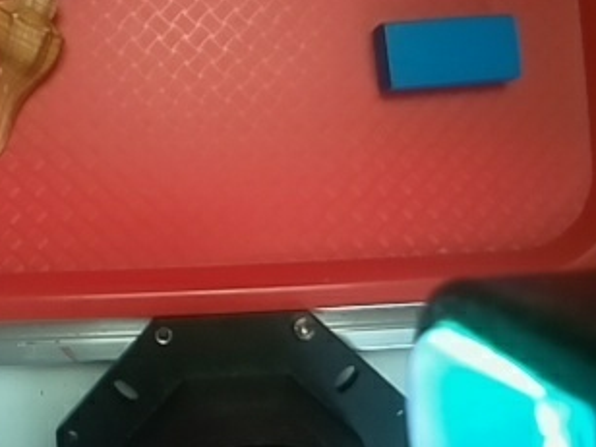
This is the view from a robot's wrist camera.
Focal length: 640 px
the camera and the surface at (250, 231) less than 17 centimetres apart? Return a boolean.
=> false
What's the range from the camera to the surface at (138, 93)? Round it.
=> about 28 centimetres
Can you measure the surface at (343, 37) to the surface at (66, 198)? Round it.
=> about 15 centimetres
